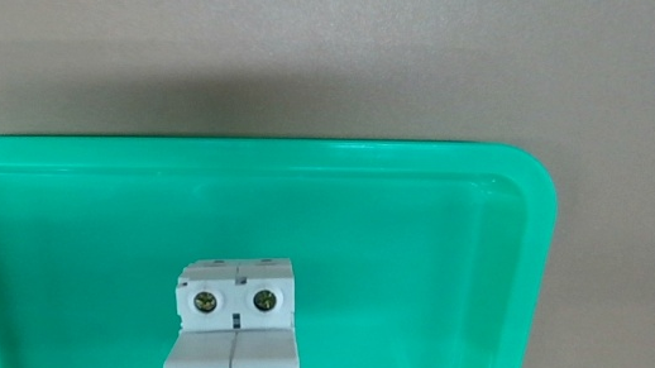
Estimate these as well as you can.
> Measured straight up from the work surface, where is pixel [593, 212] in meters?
0.000
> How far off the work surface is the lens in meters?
0.254
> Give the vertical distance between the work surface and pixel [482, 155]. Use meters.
0.026
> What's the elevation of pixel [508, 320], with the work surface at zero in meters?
0.030
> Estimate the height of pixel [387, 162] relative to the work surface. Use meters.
0.027
